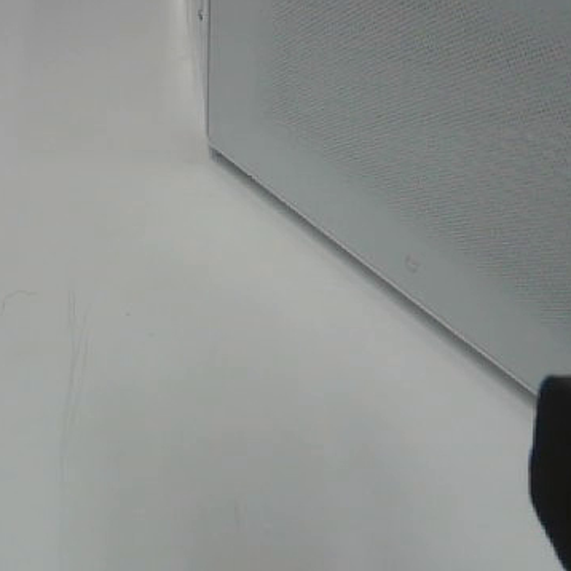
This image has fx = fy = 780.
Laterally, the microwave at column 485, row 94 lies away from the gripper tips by 12.2 centimetres right.
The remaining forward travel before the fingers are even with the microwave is 24.9 centimetres.
